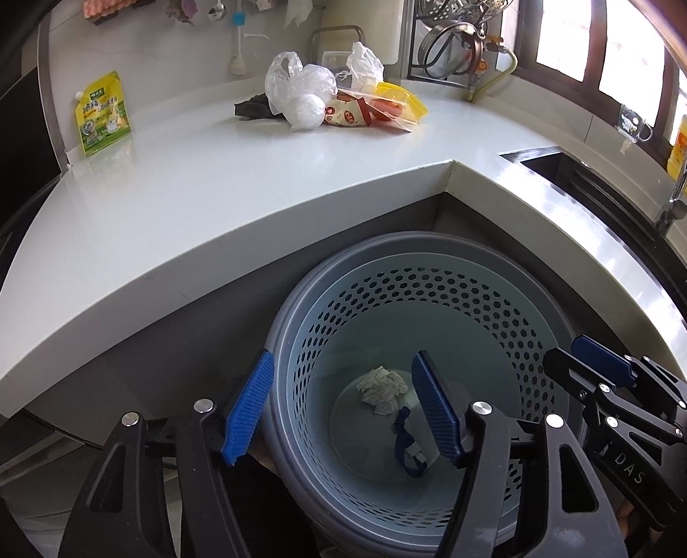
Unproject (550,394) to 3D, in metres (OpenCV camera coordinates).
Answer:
(0.198, 0.109, 0.179)

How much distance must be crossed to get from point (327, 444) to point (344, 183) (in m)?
0.30

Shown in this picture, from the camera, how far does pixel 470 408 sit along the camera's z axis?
68mm

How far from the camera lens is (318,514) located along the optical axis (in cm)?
9.9

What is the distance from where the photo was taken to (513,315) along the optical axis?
23.8 cm

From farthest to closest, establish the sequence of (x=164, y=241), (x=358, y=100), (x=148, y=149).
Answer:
(x=148, y=149), (x=358, y=100), (x=164, y=241)

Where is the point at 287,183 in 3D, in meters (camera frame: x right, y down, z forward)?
(-0.038, -0.066, 0.172)

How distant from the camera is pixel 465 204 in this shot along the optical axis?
0.828 feet

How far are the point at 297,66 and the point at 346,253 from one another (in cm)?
23.0

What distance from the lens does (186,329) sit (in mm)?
158

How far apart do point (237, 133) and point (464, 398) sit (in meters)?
0.32

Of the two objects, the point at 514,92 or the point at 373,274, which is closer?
the point at 373,274

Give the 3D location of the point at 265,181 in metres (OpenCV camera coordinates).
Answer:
(-0.055, -0.068, 0.173)

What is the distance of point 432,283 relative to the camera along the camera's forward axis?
0.28 m

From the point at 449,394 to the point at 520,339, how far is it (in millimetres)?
221

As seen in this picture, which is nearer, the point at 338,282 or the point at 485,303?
the point at 338,282

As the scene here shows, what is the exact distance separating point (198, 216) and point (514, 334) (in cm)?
30.8

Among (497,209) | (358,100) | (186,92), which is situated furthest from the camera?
(186,92)

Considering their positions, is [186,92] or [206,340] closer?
[206,340]

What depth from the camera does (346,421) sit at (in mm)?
346

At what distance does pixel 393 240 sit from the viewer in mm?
233

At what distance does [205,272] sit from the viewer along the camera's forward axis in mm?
141

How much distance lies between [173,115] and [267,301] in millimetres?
556
